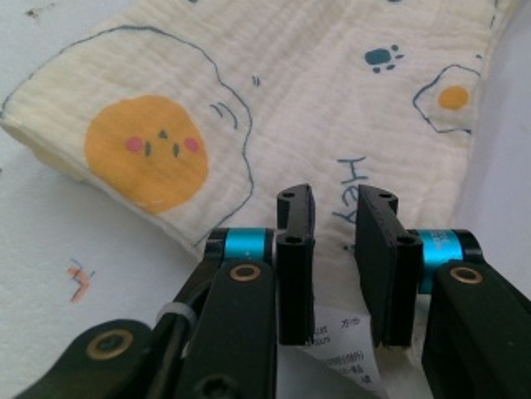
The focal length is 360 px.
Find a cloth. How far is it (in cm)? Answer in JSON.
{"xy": [219, 102], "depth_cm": 12.9}
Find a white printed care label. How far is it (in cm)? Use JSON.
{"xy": [341, 348], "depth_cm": 8.3}
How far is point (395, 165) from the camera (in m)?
0.118
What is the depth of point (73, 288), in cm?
10.7
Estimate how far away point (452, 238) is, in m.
0.079
